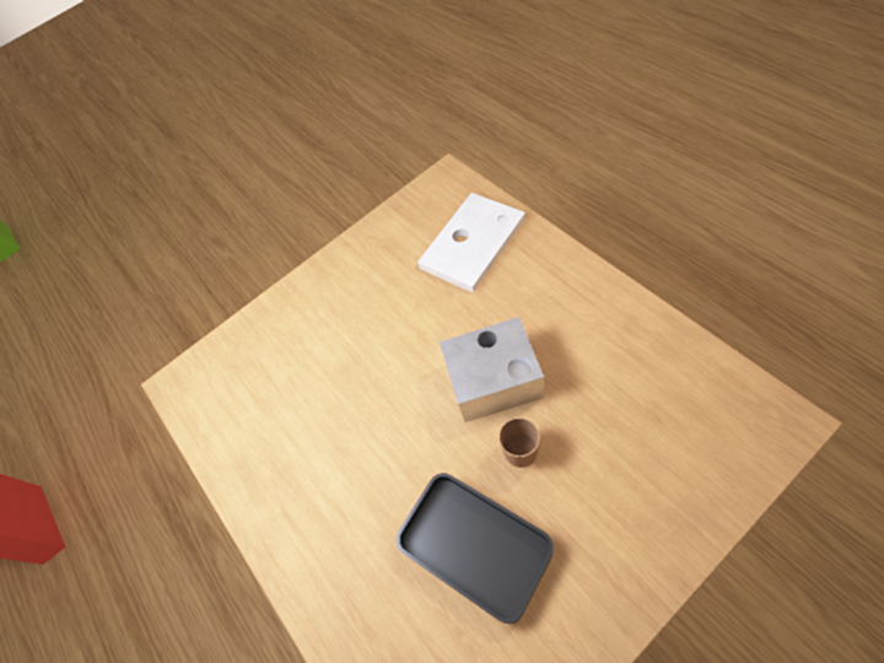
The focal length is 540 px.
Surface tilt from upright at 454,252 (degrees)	90 degrees
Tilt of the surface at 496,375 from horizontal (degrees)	0 degrees
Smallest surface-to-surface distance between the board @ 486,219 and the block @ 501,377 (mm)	113 millimeters
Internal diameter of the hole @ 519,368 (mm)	34 millimeters
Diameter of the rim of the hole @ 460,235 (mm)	31 millimeters
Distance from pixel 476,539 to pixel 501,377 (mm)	217 millimeters
